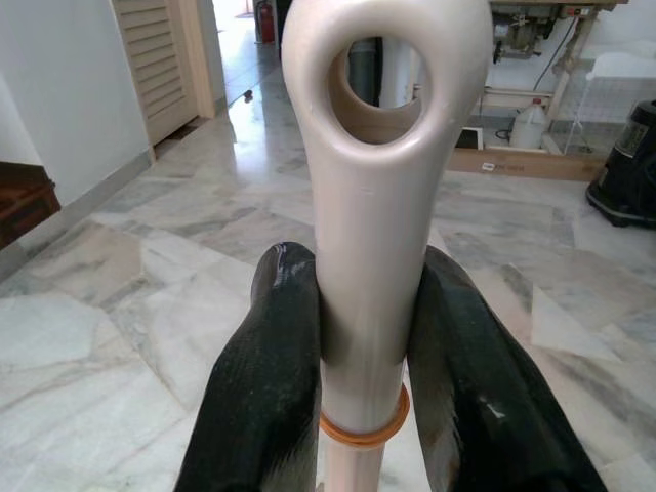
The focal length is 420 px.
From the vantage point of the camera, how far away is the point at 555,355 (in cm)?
102.6

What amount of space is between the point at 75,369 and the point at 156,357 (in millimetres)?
182

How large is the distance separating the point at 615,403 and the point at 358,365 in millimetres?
1090

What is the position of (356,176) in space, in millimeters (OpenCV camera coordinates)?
(4, -10, 64)

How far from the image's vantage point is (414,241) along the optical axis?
0.072 metres

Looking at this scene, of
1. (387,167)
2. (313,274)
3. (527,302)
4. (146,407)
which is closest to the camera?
(387,167)

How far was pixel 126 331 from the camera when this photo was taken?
42.85 inches

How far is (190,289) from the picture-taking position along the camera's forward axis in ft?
4.012

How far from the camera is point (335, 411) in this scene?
9.9cm

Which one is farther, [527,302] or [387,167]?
[527,302]

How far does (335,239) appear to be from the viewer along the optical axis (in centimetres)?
7.2

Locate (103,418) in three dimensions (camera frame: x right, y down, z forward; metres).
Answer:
(-0.481, 0.371, 0.890)

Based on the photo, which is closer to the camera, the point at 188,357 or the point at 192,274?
the point at 188,357

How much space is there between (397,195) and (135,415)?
100.5cm

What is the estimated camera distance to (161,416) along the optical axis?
892mm

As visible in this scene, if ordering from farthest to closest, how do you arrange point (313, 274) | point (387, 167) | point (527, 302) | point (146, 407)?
1. point (527, 302)
2. point (146, 407)
3. point (313, 274)
4. point (387, 167)

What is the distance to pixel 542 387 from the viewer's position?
67mm

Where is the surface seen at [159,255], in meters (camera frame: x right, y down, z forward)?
(-0.554, 0.038, 1.365)

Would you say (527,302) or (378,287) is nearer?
(378,287)

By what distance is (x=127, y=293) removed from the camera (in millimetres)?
1212

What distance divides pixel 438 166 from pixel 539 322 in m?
1.204

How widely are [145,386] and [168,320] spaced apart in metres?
0.210

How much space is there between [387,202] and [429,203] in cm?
1.0
